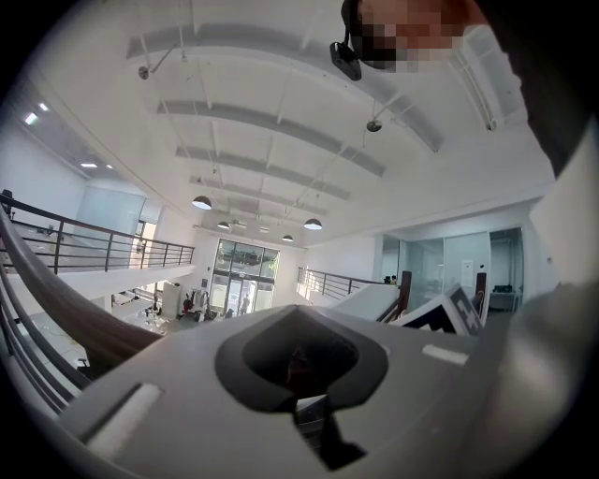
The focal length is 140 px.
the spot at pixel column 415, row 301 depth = 312.5 cm.
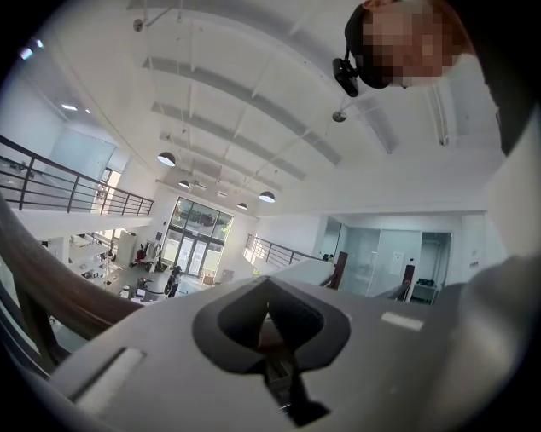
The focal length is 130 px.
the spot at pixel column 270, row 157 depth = 351.3 cm.
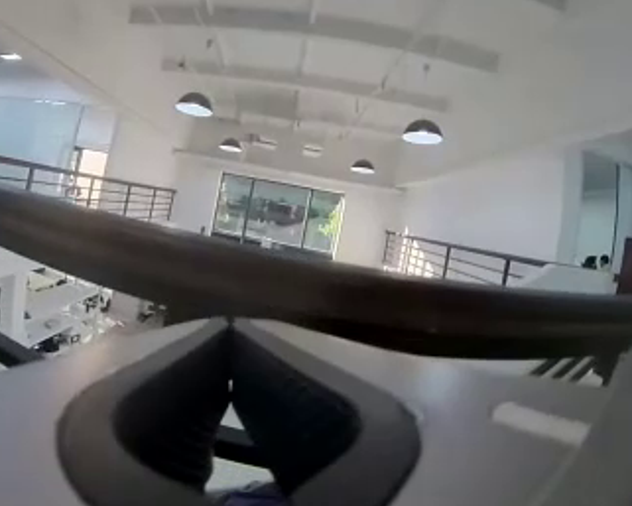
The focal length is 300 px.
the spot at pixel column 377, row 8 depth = 269.2 cm.
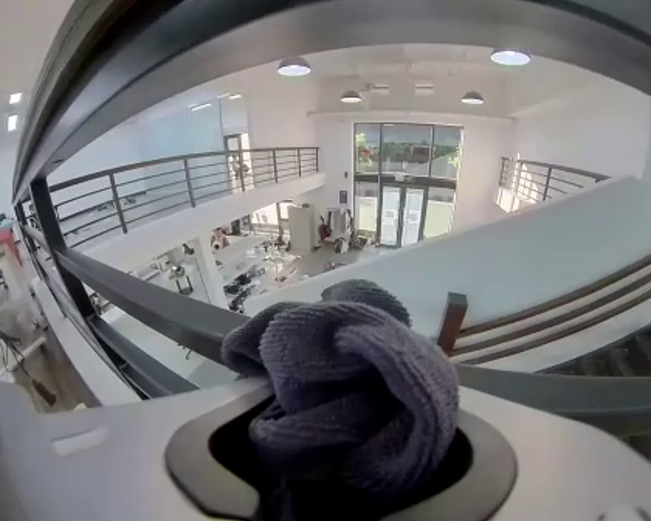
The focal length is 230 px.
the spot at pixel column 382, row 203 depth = 698.0 cm.
